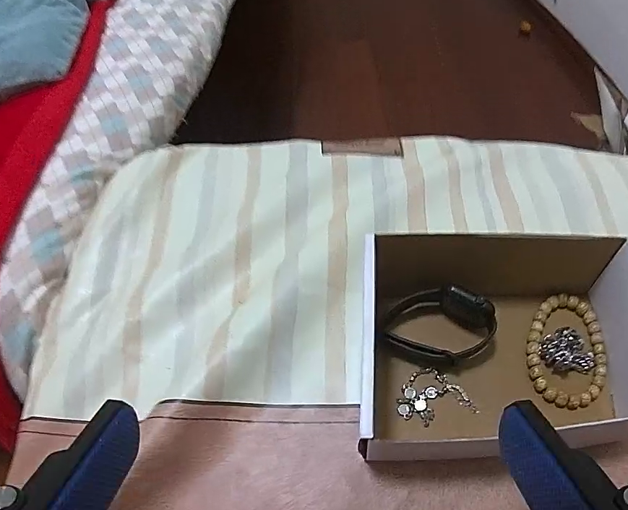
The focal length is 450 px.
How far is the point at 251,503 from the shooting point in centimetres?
23.4

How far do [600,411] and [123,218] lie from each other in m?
0.408

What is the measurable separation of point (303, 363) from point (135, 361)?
0.398 feet

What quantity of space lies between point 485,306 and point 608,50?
1318 mm

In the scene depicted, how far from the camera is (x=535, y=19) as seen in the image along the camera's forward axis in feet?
4.826

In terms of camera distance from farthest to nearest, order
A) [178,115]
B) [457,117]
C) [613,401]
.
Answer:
1. [457,117]
2. [178,115]
3. [613,401]

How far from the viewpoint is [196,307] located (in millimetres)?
313

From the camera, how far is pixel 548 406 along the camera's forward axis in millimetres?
247

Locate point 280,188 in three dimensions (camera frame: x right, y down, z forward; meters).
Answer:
(-0.029, -0.057, 0.374)

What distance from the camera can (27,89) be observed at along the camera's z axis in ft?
1.561

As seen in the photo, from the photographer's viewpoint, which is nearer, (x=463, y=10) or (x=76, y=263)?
(x=76, y=263)

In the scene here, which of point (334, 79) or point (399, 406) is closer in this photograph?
point (399, 406)

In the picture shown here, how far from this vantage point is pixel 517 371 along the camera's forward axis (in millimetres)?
265

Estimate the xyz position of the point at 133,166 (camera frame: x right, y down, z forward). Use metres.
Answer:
(-0.182, -0.090, 0.416)

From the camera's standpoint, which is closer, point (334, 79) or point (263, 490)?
point (263, 490)

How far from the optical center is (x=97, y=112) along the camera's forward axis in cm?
46.0

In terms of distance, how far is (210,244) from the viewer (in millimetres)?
346

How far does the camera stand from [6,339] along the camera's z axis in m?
0.304

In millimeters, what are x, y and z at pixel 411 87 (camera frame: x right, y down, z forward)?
(282, -491, 1206)

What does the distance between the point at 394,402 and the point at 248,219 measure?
18.4 centimetres

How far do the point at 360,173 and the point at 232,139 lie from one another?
82.6 cm

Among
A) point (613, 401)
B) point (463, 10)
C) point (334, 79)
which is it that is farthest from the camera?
point (463, 10)

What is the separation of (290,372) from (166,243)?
0.509 feet
